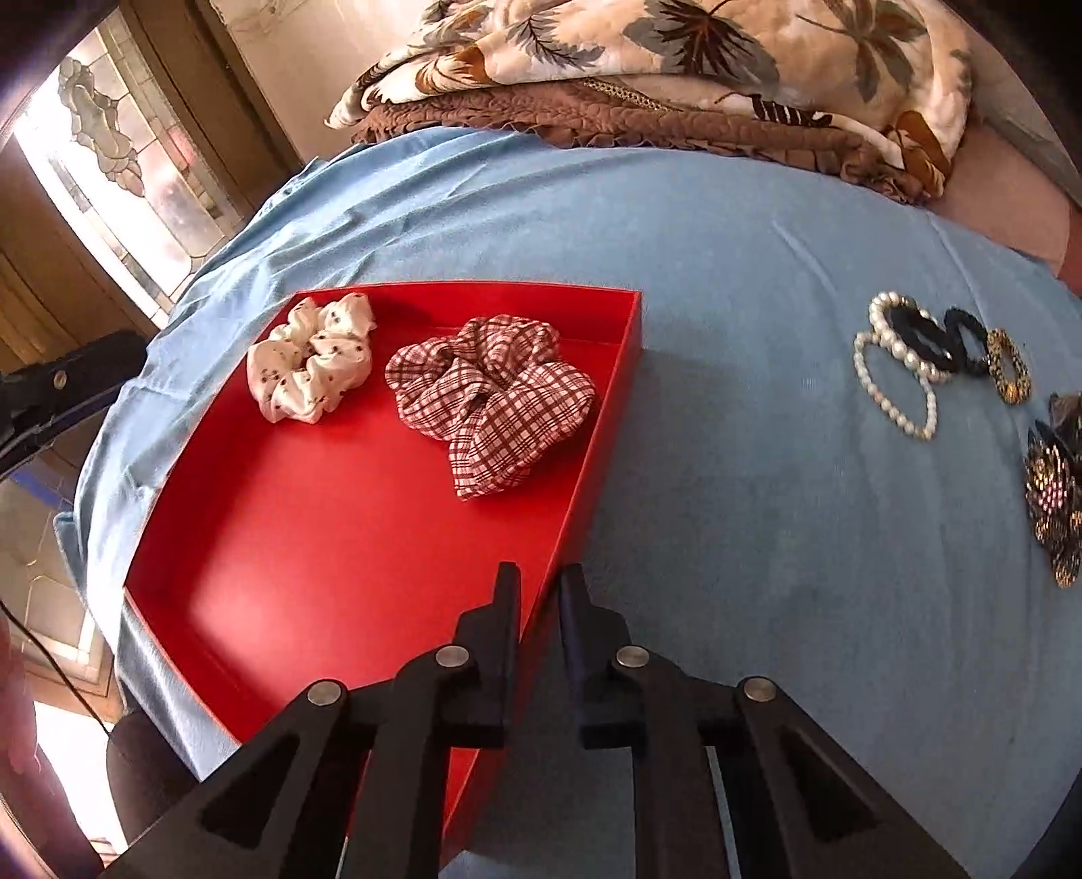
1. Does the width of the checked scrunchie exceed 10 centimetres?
no
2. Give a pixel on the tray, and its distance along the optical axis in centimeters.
<337, 541>, 16.9 centimetres
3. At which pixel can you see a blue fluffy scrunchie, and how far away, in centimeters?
not in this picture
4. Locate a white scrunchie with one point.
<312, 368>
